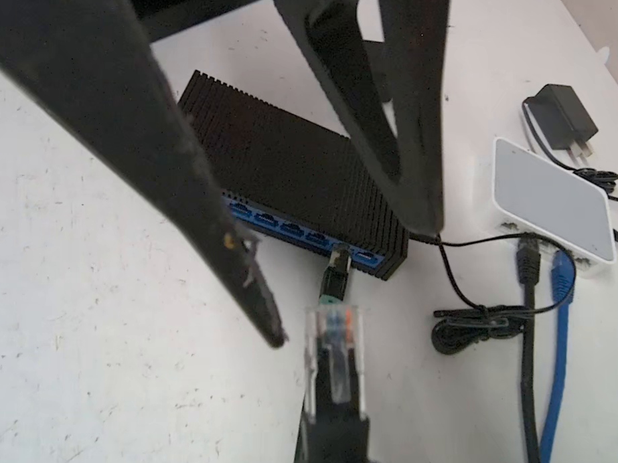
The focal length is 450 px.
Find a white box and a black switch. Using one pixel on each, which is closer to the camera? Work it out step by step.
White box: pixel (551, 195), depth ≈ 32.4 cm
Black switch: pixel (286, 160), depth ≈ 24.7 cm
Depths: 24.7 < 32.4
Closer to the camera: black switch
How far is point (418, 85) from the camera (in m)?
0.098
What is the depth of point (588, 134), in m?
0.388
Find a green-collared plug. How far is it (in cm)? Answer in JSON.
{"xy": [335, 279], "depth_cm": 23.6}
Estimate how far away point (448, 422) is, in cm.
23.7
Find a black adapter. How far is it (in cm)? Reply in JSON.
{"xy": [561, 115], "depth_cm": 38.3}
